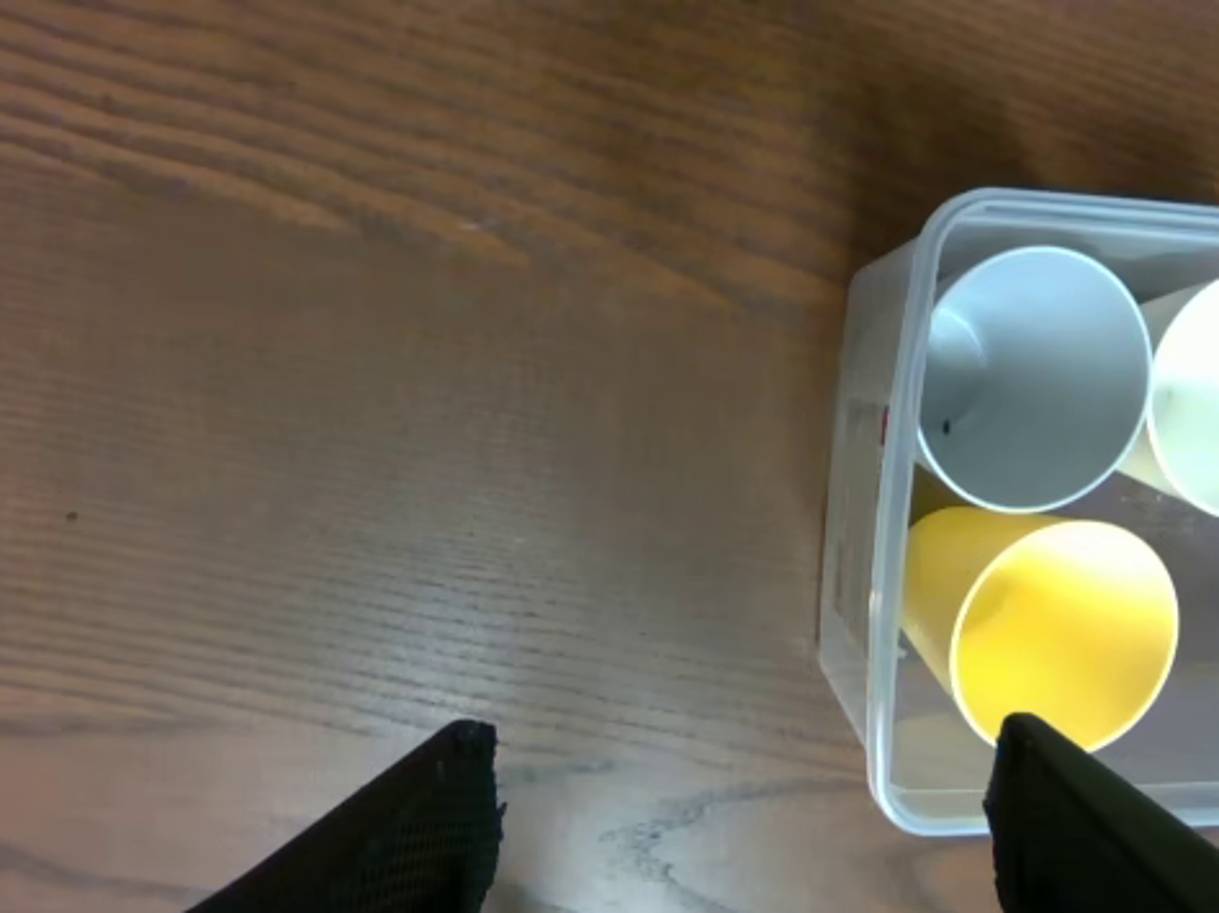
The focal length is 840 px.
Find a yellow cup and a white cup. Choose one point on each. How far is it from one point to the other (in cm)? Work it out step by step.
Yellow cup: at (1037, 592), depth ≈ 30.6 cm
White cup: at (1037, 351), depth ≈ 29.0 cm
Gap in the image plane ≈ 8.7 cm
Depth gap = 30.6 - 29.0 = 1.6 cm
Total distance = √(gap in the image plane² + depth gap²) = √(8.7² + 1.6²) = 8.8 cm
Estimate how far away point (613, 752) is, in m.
0.33
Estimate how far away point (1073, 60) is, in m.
0.32
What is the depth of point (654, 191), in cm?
30.2
